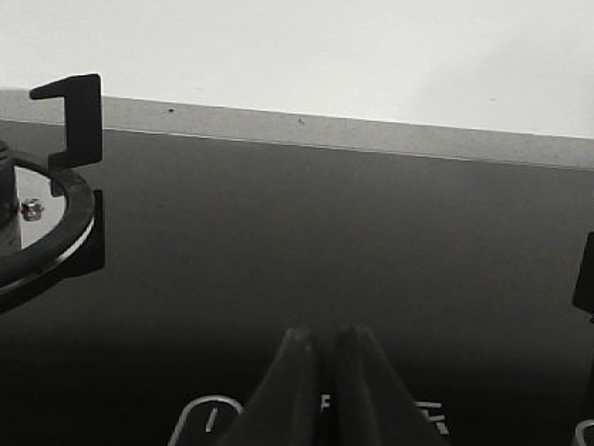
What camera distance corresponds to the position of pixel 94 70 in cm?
55.7

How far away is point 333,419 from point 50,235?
253mm

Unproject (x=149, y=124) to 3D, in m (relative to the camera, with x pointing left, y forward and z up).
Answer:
(0.108, 0.516, 0.073)

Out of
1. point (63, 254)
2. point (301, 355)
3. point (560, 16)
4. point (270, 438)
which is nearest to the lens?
point (270, 438)

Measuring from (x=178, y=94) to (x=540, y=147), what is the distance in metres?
0.293

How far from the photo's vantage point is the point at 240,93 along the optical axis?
563 mm

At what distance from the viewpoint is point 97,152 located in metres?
0.400

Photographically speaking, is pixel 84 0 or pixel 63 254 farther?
pixel 84 0

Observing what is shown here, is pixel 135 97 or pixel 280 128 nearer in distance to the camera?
pixel 280 128

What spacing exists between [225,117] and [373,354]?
46.1 centimetres

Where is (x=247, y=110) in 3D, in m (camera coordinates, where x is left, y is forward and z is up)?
(0.040, 0.569, 0.092)

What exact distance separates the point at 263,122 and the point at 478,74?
177mm

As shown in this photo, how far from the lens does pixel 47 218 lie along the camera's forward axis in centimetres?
34.7

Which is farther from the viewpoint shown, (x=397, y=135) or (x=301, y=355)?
(x=397, y=135)

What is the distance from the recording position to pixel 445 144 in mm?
529

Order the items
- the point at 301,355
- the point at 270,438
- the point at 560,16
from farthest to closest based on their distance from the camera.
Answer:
the point at 560,16 > the point at 301,355 > the point at 270,438

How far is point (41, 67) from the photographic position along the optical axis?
0.557 meters

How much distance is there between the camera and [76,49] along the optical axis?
1.803 feet

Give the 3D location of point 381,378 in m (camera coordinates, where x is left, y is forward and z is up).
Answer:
(-0.011, 0.096, -0.021)

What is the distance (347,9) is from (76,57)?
0.215 meters

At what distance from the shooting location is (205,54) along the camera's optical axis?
550mm

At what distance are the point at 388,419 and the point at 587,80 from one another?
537mm

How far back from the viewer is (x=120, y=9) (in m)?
0.535
